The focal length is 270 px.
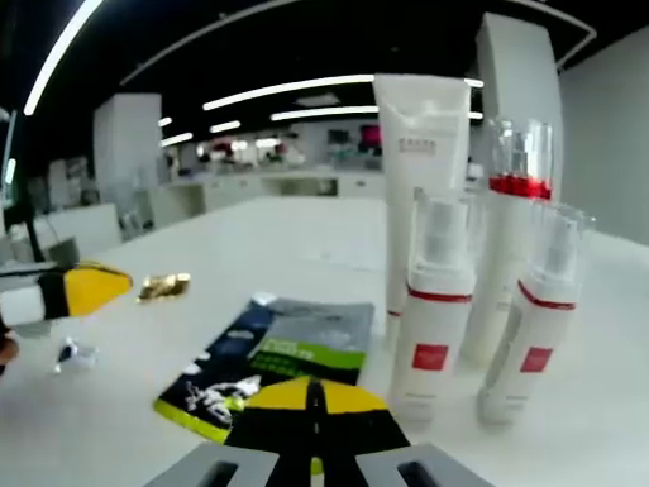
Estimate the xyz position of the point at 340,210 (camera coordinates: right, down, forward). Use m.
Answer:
(0.043, -0.086, 0.695)

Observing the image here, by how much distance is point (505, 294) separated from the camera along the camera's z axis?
13.8cm

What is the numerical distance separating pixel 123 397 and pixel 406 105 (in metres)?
0.267

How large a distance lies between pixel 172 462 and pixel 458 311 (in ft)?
0.530

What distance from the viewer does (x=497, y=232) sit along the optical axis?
13.9 cm

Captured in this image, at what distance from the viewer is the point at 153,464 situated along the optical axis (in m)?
0.084

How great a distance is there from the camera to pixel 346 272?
1.044 feet

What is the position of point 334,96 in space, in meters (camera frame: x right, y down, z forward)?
(0.159, -2.231, 3.639)

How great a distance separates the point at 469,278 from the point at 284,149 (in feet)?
13.205

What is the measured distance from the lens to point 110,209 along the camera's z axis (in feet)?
5.020

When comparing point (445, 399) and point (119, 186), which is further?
point (119, 186)

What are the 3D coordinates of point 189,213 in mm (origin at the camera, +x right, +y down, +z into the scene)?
(-1577, -378, 2852)

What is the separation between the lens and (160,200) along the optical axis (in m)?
2.787

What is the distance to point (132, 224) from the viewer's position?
6.832ft

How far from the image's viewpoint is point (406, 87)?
137 mm

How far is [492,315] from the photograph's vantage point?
147 millimetres

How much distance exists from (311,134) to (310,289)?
3.947 m

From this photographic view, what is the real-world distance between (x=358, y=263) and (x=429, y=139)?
0.222 meters

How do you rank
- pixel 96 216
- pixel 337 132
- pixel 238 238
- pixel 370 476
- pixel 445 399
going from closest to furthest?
pixel 370 476 < pixel 445 399 < pixel 238 238 < pixel 96 216 < pixel 337 132

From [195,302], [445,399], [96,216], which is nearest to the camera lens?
[445,399]

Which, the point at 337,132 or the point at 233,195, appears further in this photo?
the point at 337,132

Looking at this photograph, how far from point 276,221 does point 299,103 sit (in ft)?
12.447

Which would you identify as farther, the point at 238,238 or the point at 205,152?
the point at 205,152
